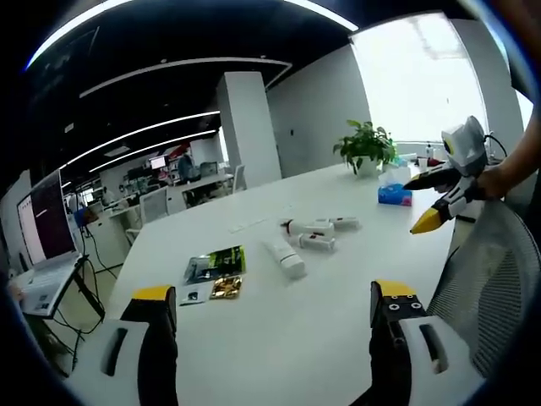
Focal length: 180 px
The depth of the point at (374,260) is 0.31m.
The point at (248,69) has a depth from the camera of 2.84m.
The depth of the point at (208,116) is 5.22m.
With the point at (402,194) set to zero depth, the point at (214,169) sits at 3.24m.
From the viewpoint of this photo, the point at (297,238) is 0.47m away.
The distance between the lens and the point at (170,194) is 2.16m.
